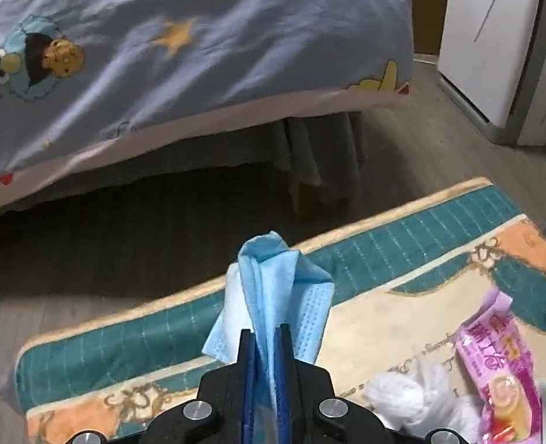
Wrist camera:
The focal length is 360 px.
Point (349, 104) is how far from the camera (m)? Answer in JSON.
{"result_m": 0.383}

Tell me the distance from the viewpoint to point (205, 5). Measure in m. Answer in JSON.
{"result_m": 0.343}

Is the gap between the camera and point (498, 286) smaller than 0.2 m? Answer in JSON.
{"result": false}

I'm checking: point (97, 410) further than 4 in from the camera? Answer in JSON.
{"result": true}

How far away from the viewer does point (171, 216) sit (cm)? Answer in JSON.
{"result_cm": 67.2}

